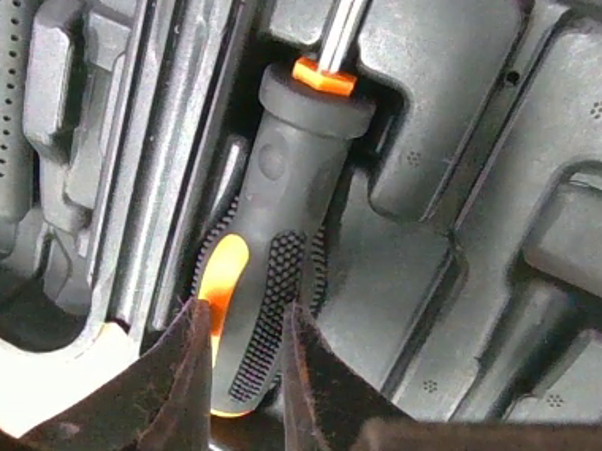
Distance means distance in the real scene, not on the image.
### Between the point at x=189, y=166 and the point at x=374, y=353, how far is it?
2.4 in

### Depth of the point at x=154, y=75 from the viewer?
5.0 in

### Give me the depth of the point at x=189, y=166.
5.3 in

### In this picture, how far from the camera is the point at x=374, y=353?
5.8 in

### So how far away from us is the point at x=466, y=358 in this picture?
5.4 in

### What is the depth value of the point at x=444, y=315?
5.4 in

